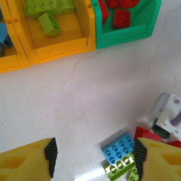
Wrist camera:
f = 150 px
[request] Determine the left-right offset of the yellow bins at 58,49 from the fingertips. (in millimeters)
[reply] left by 62 mm
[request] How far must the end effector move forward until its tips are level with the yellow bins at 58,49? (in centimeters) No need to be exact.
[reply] around 19 cm
